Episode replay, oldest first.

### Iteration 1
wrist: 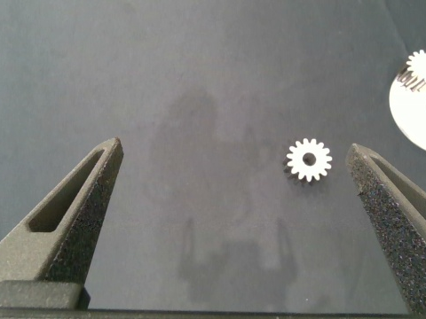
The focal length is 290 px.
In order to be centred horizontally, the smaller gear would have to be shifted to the left.

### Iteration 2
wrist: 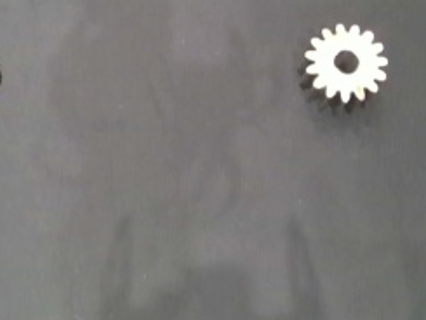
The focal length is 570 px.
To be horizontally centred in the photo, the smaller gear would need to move left.
